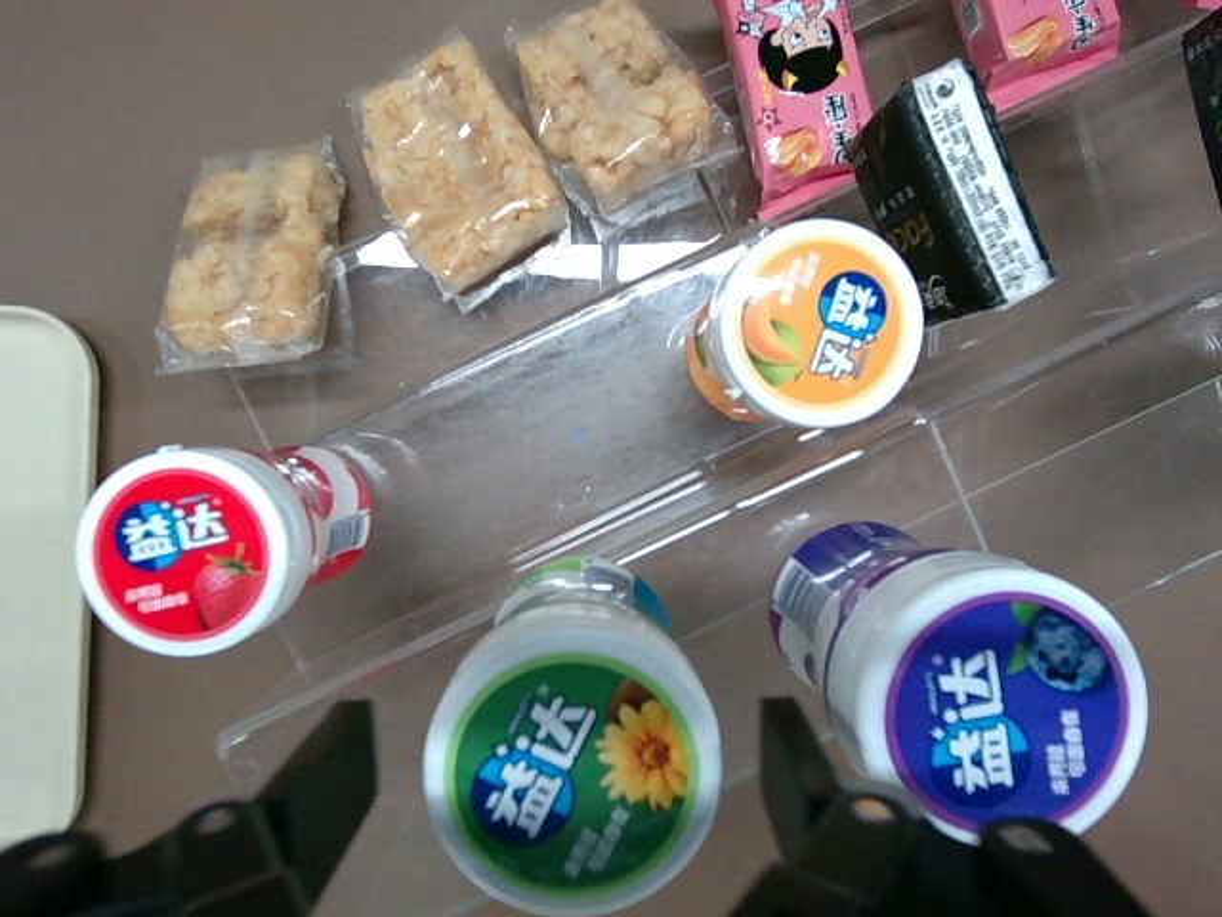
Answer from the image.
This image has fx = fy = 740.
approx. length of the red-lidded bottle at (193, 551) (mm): 87
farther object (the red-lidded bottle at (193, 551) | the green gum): red-lidded bottle
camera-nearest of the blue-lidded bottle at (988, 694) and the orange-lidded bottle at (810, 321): blue-lidded bottle
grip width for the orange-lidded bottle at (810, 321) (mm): 56
